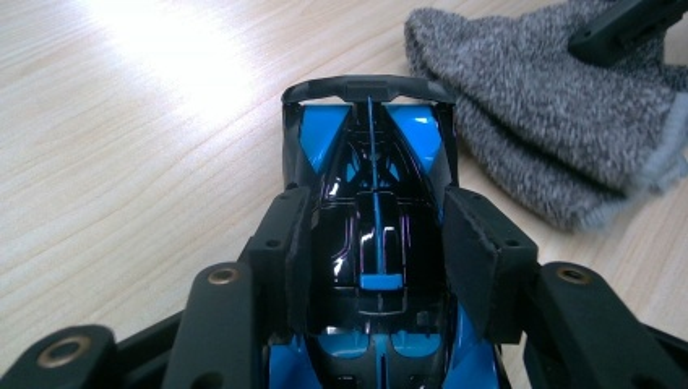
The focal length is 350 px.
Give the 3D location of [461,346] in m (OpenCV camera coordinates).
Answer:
(0.027, 0.035, 0.082)

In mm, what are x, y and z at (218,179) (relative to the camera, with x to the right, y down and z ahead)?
(-56, -7, 157)

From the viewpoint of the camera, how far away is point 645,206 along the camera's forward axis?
0.151 metres

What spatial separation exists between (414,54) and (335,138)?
0.288ft

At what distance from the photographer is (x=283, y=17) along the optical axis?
23.1cm

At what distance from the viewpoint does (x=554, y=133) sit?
0.139 metres

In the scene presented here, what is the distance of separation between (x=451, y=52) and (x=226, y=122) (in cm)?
11.4

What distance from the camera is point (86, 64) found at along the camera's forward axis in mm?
202

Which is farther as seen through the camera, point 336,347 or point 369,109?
point 369,109

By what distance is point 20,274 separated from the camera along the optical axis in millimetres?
132

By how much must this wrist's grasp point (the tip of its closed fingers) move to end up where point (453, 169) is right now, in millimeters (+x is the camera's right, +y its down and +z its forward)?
(26, -16, 2)

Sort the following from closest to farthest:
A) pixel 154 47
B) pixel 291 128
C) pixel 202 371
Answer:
pixel 202 371
pixel 291 128
pixel 154 47

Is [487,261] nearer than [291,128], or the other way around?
[487,261]

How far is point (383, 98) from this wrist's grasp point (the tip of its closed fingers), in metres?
0.046

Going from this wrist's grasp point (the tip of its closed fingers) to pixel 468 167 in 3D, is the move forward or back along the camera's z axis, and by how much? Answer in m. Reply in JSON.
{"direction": "forward", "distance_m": 0.049}

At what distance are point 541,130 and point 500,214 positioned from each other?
0.081 metres

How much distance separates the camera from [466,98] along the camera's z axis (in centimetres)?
15.7

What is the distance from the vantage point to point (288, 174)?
0.116m

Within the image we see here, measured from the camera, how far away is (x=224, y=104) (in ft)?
0.604

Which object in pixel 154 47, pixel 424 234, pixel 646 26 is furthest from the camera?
pixel 154 47

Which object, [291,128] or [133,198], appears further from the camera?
[133,198]

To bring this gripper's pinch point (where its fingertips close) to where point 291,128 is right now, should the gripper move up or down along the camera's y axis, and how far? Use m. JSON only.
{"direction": "up", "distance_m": 0.031}

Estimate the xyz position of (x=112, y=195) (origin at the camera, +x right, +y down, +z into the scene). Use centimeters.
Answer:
(-10.1, 0.0, 15.2)

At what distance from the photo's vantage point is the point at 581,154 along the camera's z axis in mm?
135

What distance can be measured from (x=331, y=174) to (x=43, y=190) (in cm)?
13.7

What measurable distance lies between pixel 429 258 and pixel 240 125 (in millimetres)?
123
